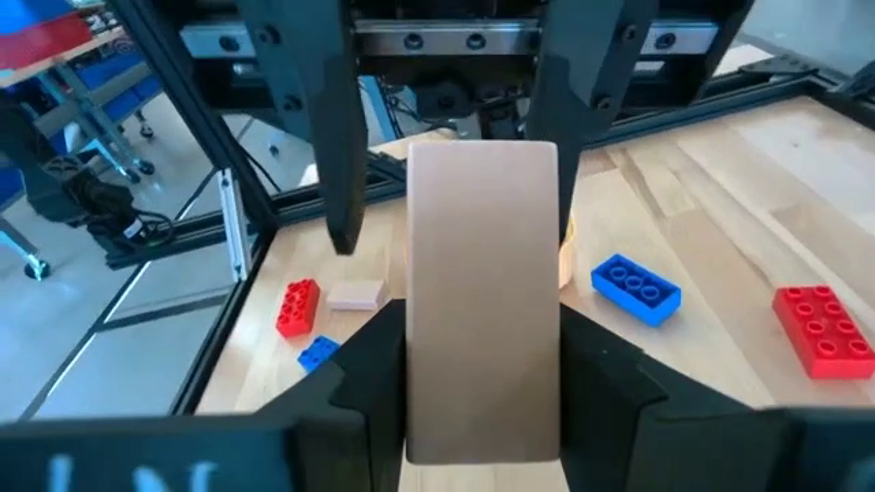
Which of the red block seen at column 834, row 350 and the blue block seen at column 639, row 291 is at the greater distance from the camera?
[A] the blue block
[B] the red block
[A] the blue block
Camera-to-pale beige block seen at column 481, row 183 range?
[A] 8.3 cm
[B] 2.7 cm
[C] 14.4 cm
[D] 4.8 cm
[A] 8.3 cm
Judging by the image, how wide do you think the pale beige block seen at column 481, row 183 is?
2.8 cm
